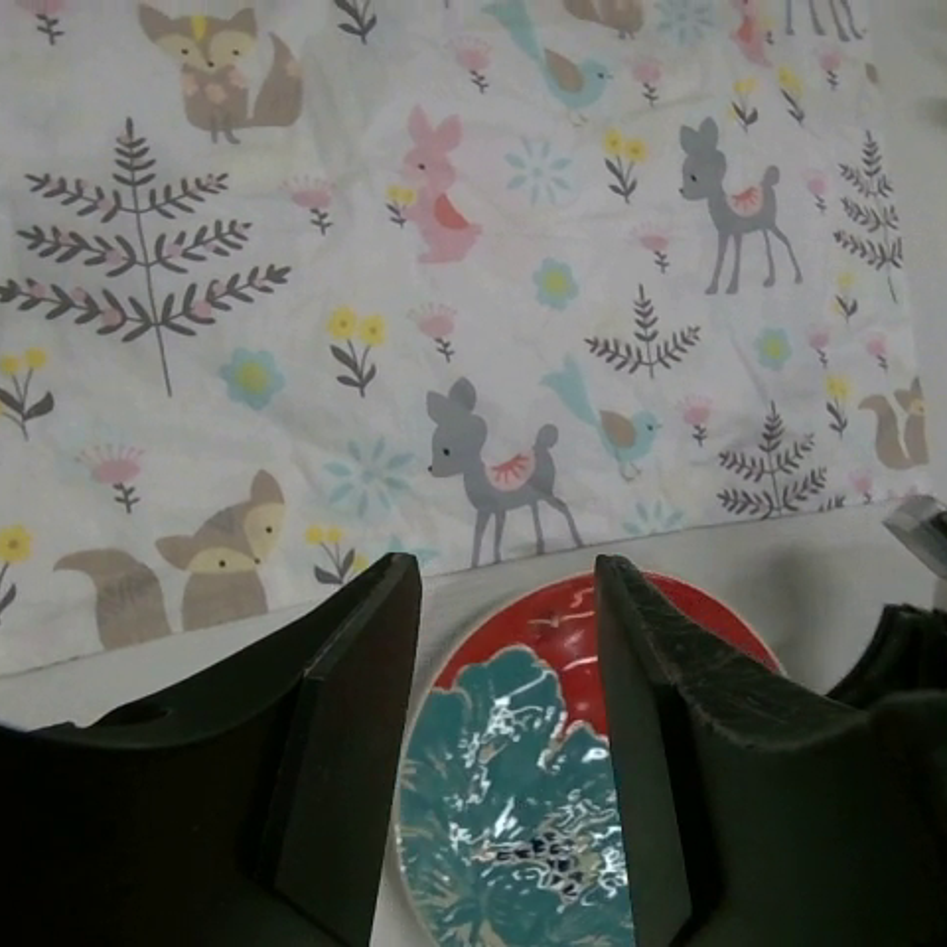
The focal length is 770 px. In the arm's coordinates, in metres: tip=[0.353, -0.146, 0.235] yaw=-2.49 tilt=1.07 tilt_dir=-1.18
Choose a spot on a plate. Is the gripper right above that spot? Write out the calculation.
Plate: at (508, 827)
Going straight down, the gripper lands at: (309, 573)
Error right in the image ≈ 0.095 m
Error up in the image ≈ -0.121 m
Image right, in the arm's axes = (cos(yaw), sin(yaw)) = (cos(-2.49), sin(-2.49)) = (-0.795, -0.606)
Image up, in the arm's axes = (-sin(yaw), cos(yaw)) = (0.606, -0.795)
Move = error right * image right + error up * image up = 0.095 * (-0.795, -0.606) + (-0.121) * (0.606, -0.795) = (-0.149, 0.039) m
Target = tip + move = (0.353, -0.146) + (-0.149, 0.039) = (0.204, -0.107) m
Length of the move = sqrt((-0.149)^2 + 0.039^2) = 0.154 m
Lined up (within 0.02 m)? 0.154 >= 0.02, so no
